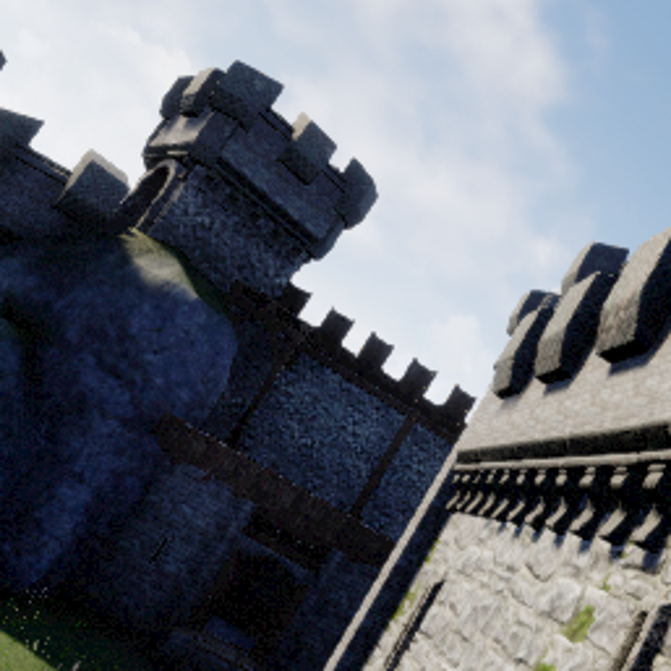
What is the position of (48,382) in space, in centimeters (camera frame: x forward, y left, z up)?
(2545, 757, -147)

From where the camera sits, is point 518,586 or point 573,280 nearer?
point 518,586

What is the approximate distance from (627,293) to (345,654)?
10.8 m

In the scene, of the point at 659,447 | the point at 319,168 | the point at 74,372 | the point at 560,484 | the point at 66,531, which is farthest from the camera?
the point at 319,168

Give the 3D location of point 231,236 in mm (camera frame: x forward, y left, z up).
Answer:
(31845, 3343, 3363)

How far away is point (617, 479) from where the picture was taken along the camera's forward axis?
9.23 meters

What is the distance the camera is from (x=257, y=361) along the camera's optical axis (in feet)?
111

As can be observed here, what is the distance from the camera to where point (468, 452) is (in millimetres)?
17569

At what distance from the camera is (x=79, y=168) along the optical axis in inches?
1145

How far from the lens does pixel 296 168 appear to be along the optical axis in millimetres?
31834

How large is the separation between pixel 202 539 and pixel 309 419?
8742mm

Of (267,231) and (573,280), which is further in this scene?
(267,231)

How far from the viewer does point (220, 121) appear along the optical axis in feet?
101

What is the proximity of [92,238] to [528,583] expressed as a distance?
2132cm

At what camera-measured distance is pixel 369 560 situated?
26.0 metres

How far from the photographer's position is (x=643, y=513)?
29.2 feet

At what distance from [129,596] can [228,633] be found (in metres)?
3.56

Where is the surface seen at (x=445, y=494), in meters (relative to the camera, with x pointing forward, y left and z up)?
(18.51, -2.52, -3.62)

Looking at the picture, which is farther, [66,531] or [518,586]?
[66,531]

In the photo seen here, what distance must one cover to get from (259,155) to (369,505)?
13609 millimetres

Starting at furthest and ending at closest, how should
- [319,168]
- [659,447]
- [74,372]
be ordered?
[319,168] → [74,372] → [659,447]

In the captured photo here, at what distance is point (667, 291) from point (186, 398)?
742 inches

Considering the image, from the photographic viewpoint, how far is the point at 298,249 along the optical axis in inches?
1292
